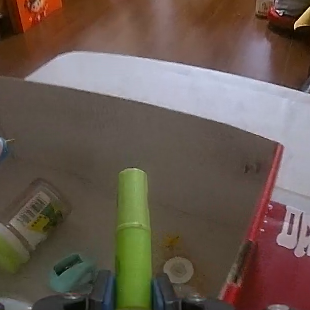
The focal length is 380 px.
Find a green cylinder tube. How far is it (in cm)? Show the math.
Pixel: (134, 243)
Edge pixels: (114, 244), (151, 244)
Size in the image = 151 − 114 = 37 px
True size ≈ 1.5 cm
Depth = focal length × true size ÷ size in the image = 380 × 1.5 ÷ 37 = 15.4 cm
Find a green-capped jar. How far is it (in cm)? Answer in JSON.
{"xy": [24, 225], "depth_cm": 29.7}
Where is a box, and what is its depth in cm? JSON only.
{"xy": [122, 121], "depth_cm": 30.0}
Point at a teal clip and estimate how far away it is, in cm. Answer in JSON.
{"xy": [72, 271], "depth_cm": 28.7}
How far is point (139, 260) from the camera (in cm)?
14.4
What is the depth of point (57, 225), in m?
0.341
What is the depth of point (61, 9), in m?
2.577
